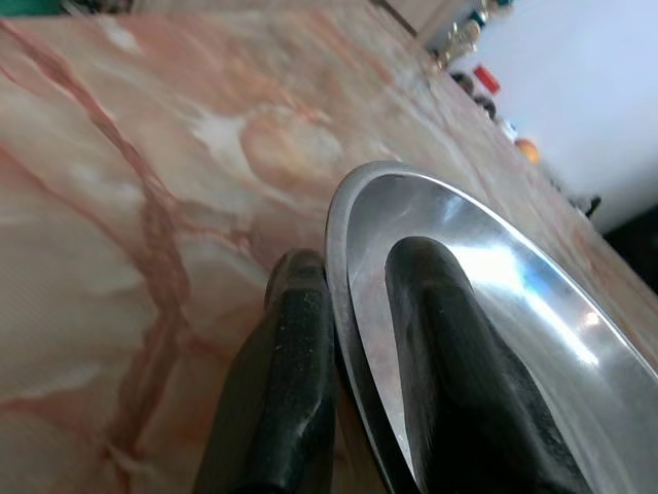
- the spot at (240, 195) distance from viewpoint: 19.0 cm
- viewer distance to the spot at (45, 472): 9.2 cm
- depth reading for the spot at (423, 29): 85.6 cm
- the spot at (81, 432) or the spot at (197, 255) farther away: the spot at (197, 255)
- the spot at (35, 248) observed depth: 12.0 cm
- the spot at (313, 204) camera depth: 22.4 cm
